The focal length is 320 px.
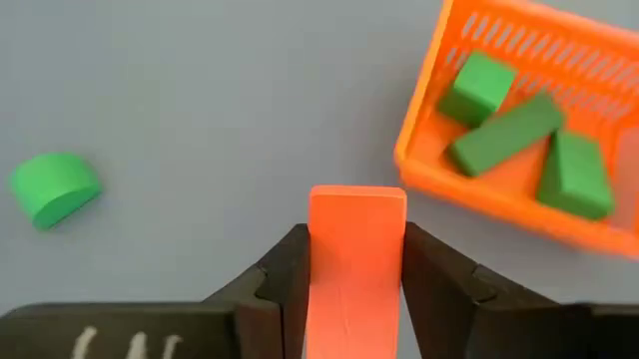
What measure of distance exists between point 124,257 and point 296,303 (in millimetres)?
150

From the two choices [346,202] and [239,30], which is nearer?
[346,202]

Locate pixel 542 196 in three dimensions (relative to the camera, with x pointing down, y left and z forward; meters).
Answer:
(0.009, -0.129, 0.187)

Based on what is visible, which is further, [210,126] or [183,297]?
[210,126]

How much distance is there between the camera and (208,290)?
176 mm

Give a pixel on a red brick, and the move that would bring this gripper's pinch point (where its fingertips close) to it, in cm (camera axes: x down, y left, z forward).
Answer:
(354, 263), offset (0.5, 0.1, -1.8)

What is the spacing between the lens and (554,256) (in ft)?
0.617

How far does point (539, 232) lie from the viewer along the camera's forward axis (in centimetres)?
19.2

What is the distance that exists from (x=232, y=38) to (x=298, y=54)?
0.049m

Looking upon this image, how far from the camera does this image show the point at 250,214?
190 mm

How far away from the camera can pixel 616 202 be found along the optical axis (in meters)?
0.185

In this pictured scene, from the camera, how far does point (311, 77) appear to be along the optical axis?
220mm

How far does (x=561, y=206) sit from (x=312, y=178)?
0.139 metres

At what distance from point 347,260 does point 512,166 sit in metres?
0.158

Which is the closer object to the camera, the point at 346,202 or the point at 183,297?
the point at 346,202

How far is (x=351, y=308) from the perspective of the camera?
3.64 inches

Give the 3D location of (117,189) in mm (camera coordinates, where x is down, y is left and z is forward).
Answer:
(5, 122, 192)

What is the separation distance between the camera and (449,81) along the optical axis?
206mm
